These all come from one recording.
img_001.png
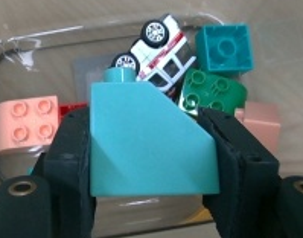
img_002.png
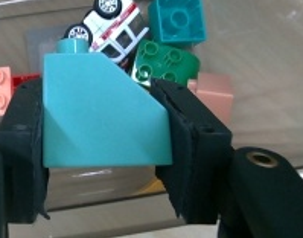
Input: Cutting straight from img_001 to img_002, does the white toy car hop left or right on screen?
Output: left
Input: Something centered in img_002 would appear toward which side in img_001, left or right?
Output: right
